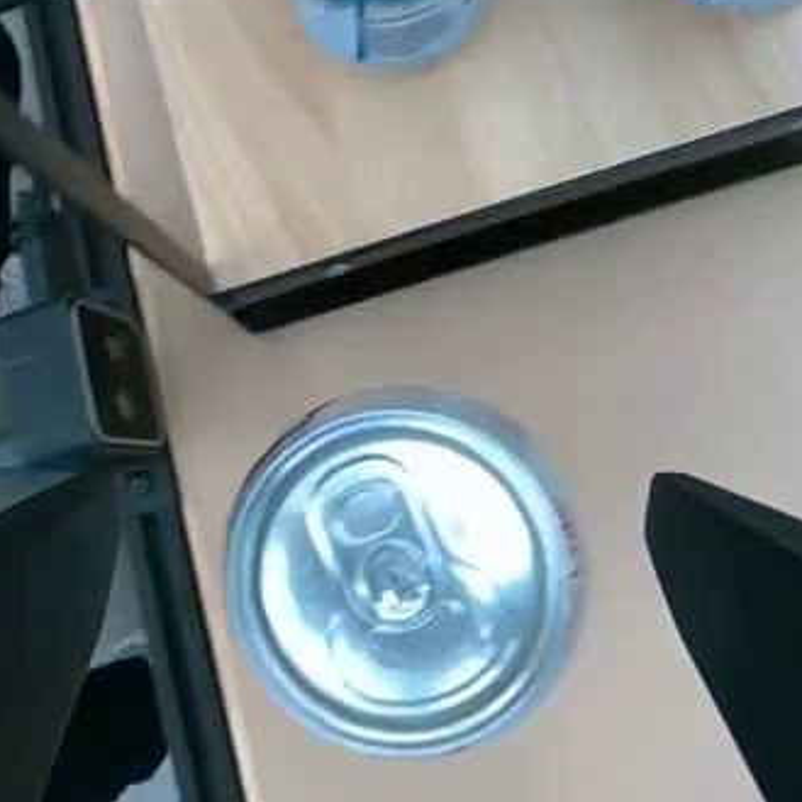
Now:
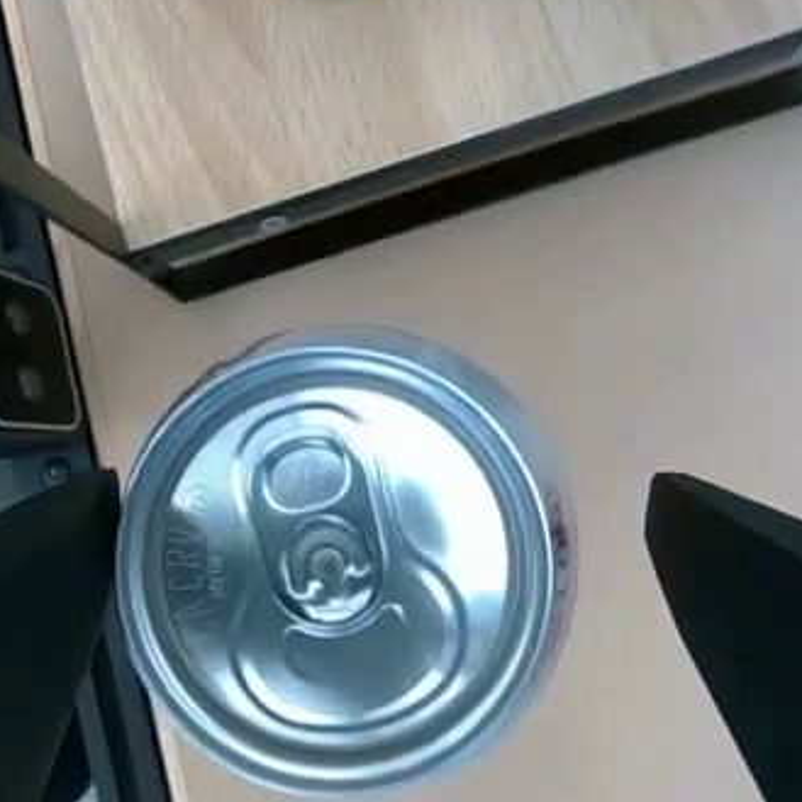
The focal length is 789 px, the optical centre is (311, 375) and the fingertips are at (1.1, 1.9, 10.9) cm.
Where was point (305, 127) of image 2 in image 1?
[369, 186]
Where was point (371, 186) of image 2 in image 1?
[423, 236]
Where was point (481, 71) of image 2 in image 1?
[521, 140]
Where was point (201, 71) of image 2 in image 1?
[278, 140]
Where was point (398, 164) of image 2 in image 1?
[447, 220]
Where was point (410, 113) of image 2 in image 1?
[460, 174]
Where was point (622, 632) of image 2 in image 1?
[630, 632]
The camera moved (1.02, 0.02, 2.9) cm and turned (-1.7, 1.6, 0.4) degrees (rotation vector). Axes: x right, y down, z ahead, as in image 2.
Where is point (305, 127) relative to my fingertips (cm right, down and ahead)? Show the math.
Match in image 1: (369, 186)
Lens distortion: small
Without the rotation = (369, 186) rotated by (1.7, -1.6, -0.4) degrees = (346, 161)
Shift in x = 346 − 305 = 41 px
Pixels from centre = 346 − 311 = 35 px
Depth = (focal length × move right − pixels from centre × move ahead) ÷ shift = (789 × 1.02 − 35 × 2.9) ÷ 41 = (804.78 − 101.5) ÷ 41 = 703.28 ÷ 41 = 17.2 cm
Right of the camera = (x − centre x) × depth ÷ focal length = (305 − 311) × 17.2 ÷ 789 = -0.1 cm
Down from the camera = (y − centre y) × depth ÷ focal length = (127 − 375) × 17.2 ÷ 789 = -5.4 cm
From the fingertips = (right, down, depth) − fingertips = (-0.1, -5.4, 17.2) − (1.1, 1.9, 10.9) = (-1.2, -7.3, 6.3) cm
Between the fingers? no
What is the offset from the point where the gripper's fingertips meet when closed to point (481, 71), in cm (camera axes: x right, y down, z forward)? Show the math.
Match in image 1: (521, 140)
Lens distortion: small
Without the rotation = (521, 140) rotated by (1.7, -1.6, -0.4) degrees = (498, 115)
Shift in y = 115 − 71 = 44 px
Pixels from centre = 115 − 375 = -260 px
Depth = (focal length × move down − pixels from centre × move ahead) ÷ shift = (789 × 0.02 − (-260) × 2.9) ÷ 44 = (15.78 − (-754)) ÷ 44 = 769.78 ÷ 44 = 17.5 cm
Right of the camera = (x − centre x) × depth ÷ focal length = (481 − 311) × 17.5 ÷ 789 = 3.8 cm
Down from the camera = (y − centre y) × depth ÷ focal length = (71 − 375) × 17.5 ÷ 789 = -6.7 cm
From the fingertips = (right, down, depth) − fingertips = (3.8, -6.7, 17.5) − (1.1, 1.9, 10.9) = (2.7, -8.6, 6.6) cm
Between the fingers? no
